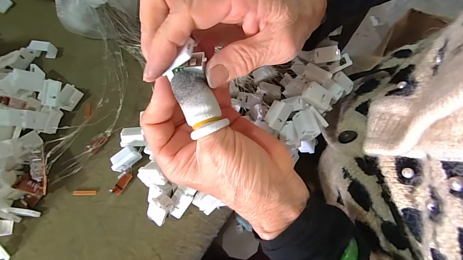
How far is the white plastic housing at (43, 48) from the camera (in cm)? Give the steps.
Edge pixels: (30, 41), (57, 54)
True size ≈ 3.5 cm
Size in pixels = √((57 − 30)² + (54 − 41)²) = 30 px
Focal length ≈ 260 px
Depth = focal length × true size ÷ size in pixels = 260 × 3.5 ÷ 30 = 30.3 cm
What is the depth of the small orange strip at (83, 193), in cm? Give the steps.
Edge pixels: (72, 192), (97, 192)
True size ≈ 2.4 cm
Size in pixels = 97 − 72 = 25 px
Depth = focal length × true size ÷ size in pixels = 260 × 2.4 ÷ 25 = 25.0 cm
